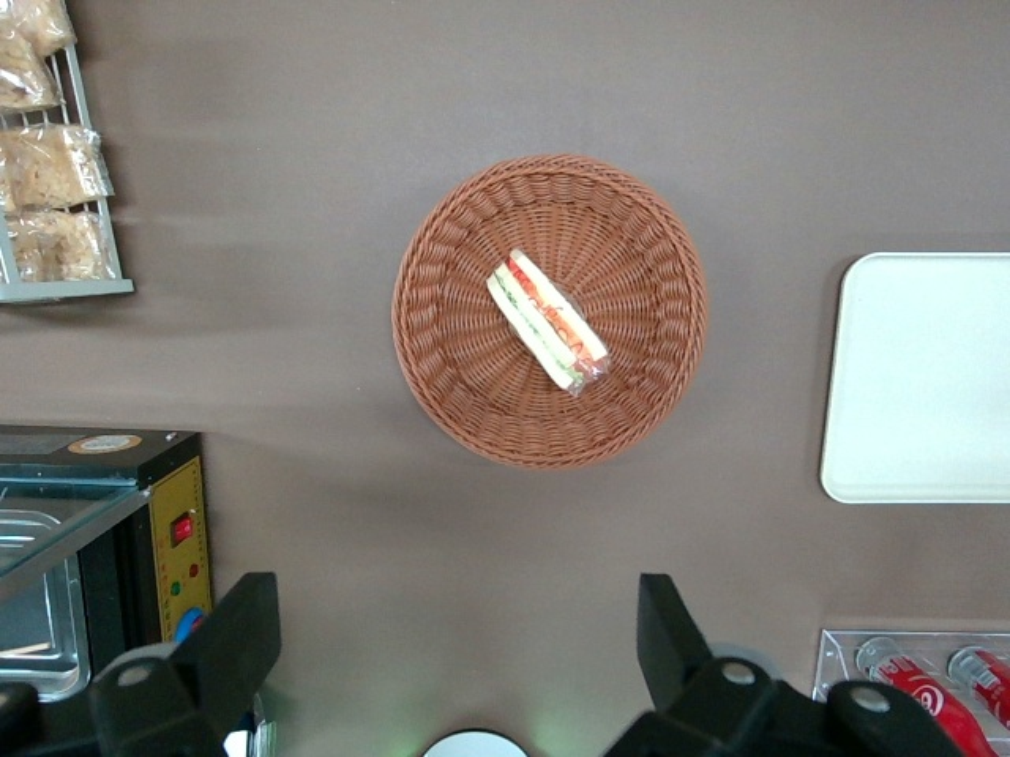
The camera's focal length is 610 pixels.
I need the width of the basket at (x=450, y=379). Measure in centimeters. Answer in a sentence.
The basket at (x=450, y=379) has a width of 29.1 cm.
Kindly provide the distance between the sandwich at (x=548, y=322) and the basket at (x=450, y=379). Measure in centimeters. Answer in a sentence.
From the sandwich at (x=548, y=322) to the basket at (x=450, y=379) it is 13.6 cm.
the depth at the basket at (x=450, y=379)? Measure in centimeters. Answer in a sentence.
The z-distance from the camera to the basket at (x=450, y=379) is 61.8 cm.
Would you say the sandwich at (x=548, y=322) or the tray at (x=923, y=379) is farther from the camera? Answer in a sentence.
Given the sandwich at (x=548, y=322) and the tray at (x=923, y=379), the farther one from the lens is the tray.
